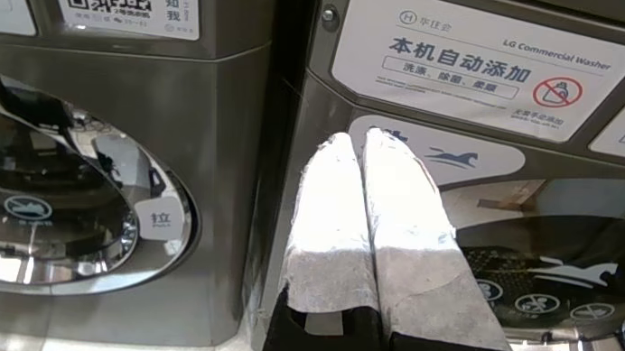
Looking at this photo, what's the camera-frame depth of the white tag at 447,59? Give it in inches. Approx. 16 inches.
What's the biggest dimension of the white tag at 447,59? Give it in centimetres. Approx. 19 centimetres.
